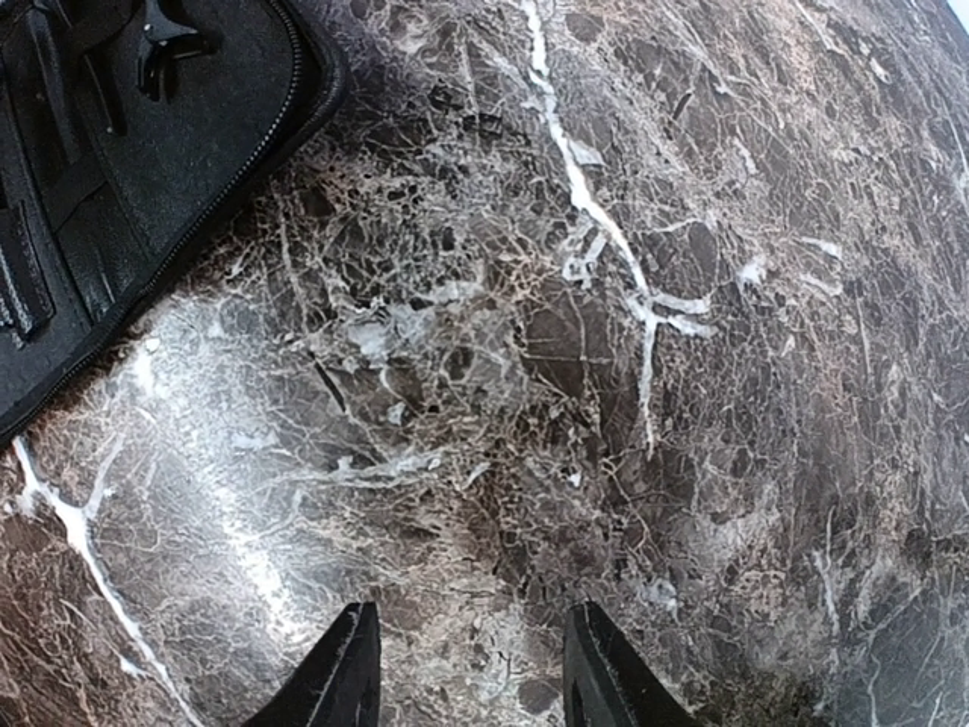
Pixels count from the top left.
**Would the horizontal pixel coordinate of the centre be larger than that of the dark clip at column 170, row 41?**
Yes

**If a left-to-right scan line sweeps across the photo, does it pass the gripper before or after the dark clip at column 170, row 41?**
After

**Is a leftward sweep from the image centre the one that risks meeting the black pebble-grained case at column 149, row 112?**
Yes

